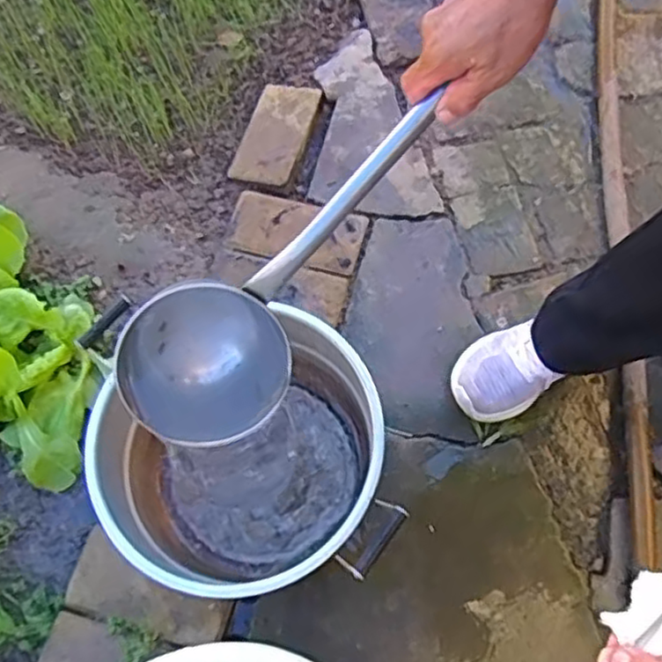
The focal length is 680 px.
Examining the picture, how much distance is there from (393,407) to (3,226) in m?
0.547

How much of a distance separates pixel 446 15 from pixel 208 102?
27.55 inches

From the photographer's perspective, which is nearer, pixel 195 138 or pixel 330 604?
pixel 330 604

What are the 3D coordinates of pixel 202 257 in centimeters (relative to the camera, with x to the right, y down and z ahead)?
(-18.0, -10.2, 95.2)

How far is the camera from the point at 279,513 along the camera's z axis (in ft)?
2.650

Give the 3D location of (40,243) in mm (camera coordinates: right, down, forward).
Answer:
(-394, -119, 924)

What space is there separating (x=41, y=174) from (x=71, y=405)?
353 millimetres

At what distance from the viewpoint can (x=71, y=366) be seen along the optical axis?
2.936 ft

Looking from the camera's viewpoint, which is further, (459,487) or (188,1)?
(188,1)

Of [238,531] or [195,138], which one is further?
[195,138]

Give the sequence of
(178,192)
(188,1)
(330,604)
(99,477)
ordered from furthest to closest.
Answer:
(188,1) → (178,192) → (330,604) → (99,477)

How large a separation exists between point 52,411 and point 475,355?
535mm

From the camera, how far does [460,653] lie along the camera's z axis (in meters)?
0.764

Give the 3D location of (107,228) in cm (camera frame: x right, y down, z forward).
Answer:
(-31.0, -14.3, 94.9)

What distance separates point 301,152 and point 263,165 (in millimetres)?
60

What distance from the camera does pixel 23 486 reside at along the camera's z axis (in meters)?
0.850

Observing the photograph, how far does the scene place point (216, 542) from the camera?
0.793 metres

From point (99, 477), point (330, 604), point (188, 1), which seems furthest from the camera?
point (188, 1)

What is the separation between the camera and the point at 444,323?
36.22 inches

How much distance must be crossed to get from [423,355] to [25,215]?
570 millimetres

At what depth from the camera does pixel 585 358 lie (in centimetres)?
79.2

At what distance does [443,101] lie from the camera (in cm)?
49.3

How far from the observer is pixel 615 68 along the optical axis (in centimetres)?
107.0
